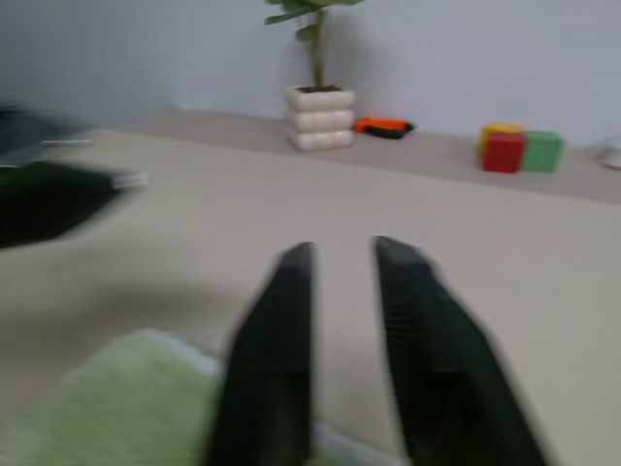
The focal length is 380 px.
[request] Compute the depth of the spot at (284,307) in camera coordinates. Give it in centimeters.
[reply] 6.9 centimeters
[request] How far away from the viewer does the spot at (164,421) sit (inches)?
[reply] 5.7 inches
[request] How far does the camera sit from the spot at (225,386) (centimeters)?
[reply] 6.0 centimeters
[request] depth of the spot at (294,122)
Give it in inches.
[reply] 21.4 inches
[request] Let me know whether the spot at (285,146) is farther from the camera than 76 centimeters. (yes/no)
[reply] No
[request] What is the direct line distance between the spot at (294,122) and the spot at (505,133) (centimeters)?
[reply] 27.1 centimeters
